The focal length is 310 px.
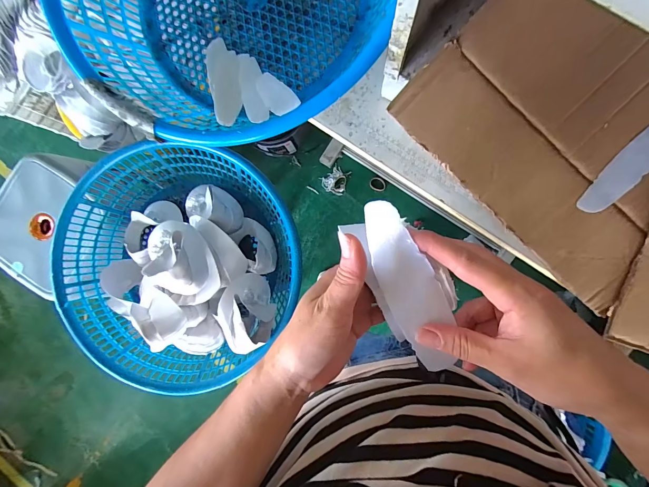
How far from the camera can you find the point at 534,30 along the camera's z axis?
40.7 centimetres

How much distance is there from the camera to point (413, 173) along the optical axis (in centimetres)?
51.0

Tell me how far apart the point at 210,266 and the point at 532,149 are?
576 millimetres

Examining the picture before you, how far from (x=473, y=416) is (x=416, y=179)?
1.168ft

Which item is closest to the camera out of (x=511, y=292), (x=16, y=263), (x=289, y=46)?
(x=511, y=292)

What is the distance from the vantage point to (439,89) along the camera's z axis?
1.326ft

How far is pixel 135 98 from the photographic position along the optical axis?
0.442m

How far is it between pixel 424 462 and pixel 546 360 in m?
0.113

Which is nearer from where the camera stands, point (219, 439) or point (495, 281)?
point (495, 281)

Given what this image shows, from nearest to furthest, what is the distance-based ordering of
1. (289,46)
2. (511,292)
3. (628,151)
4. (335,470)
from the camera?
(511,292), (335,470), (628,151), (289,46)

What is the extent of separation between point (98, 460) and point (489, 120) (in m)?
1.812

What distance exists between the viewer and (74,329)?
2.172ft

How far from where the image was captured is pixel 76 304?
2.259 ft

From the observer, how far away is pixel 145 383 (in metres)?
0.662

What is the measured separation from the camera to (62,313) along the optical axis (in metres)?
0.663

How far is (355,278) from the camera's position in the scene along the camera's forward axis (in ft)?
0.694

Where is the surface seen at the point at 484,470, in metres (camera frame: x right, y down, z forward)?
(0.115, 0.163, 0.224)

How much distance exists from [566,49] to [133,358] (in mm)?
937

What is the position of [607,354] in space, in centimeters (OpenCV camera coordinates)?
(16.0, 6.3, 17.7)

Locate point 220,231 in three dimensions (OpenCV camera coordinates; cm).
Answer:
(-21.9, -2.5, 66.3)

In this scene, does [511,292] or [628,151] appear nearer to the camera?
[511,292]

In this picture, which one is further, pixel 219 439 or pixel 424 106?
pixel 424 106

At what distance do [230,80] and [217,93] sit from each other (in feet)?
0.100
